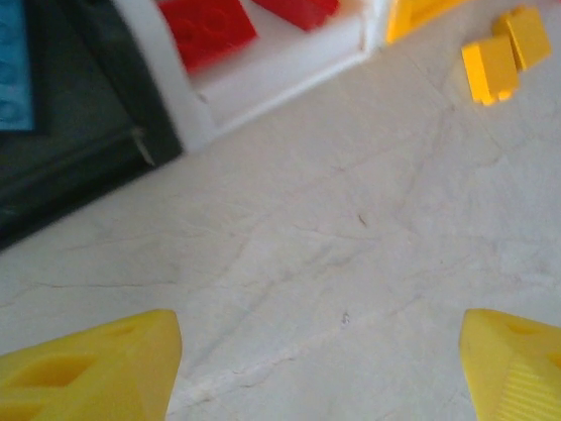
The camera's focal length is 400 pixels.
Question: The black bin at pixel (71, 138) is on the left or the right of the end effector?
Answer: Going by the photo, left.

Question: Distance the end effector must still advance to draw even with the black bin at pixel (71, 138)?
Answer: 10.8 cm from the fingertips.

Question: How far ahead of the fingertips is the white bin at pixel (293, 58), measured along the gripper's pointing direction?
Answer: 12.5 cm ahead.

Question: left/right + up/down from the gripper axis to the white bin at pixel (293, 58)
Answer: 1.2 cm to the left and 4.2 cm up, then it's aligned.

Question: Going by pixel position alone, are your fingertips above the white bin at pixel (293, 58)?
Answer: No.

